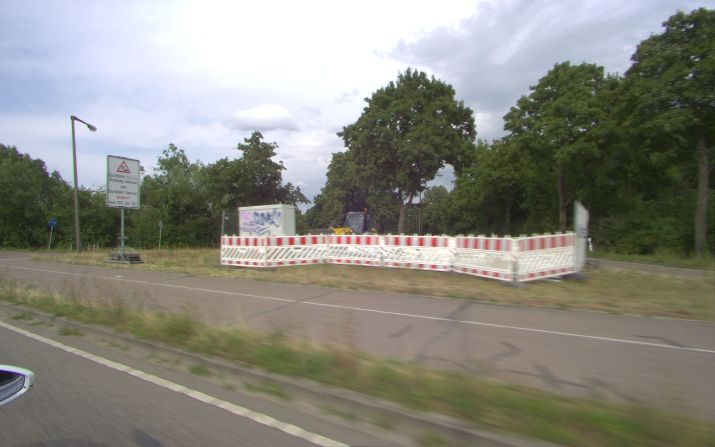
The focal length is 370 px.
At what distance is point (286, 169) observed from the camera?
116ft

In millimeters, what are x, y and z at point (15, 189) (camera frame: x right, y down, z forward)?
(-30694, -3567, 32803)

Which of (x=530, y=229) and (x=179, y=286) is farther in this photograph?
(x=530, y=229)

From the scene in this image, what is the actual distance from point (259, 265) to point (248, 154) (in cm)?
2119

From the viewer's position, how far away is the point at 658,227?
1930 cm

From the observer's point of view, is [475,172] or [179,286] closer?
[179,286]

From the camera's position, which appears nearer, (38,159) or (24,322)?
(24,322)

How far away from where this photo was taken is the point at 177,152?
168ft

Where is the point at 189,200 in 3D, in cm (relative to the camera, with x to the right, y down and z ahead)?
(-1669, -282, 3617)

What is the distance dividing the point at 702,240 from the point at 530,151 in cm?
1317

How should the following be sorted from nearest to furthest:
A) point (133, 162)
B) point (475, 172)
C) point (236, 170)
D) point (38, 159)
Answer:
point (133, 162) < point (236, 170) < point (38, 159) < point (475, 172)

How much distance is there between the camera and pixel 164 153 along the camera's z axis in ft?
166

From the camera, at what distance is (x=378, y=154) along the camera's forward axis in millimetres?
28907

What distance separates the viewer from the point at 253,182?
31024mm

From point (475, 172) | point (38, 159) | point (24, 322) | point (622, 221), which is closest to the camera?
point (24, 322)

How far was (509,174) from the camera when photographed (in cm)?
4148

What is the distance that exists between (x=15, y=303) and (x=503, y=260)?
36.8 ft

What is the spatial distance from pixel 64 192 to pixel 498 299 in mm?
47072

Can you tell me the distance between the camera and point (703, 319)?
5.20m

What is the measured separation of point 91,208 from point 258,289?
32880 millimetres

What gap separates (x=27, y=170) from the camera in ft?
114

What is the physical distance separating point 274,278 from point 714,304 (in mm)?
9078

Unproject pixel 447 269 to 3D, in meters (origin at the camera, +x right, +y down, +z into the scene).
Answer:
(2.52, 1.07, 10.33)
